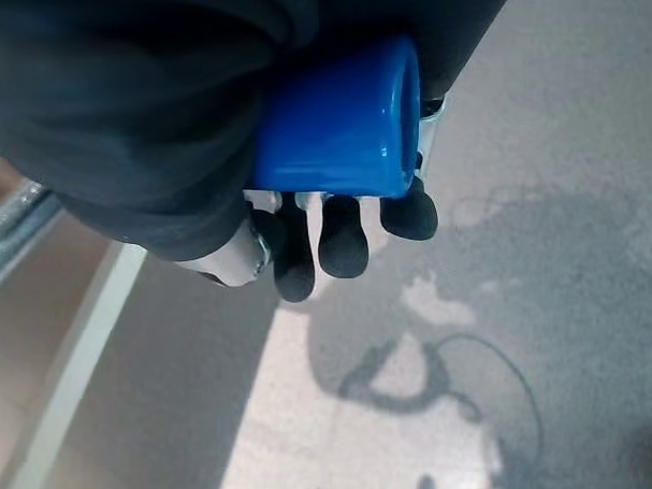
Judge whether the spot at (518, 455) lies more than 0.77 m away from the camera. No
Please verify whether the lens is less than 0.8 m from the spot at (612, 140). Yes
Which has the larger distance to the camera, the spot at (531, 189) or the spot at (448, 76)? The spot at (531, 189)
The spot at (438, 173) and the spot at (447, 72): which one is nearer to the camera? The spot at (447, 72)
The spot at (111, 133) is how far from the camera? 0.038 m
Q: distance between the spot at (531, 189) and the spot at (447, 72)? 0.415 m
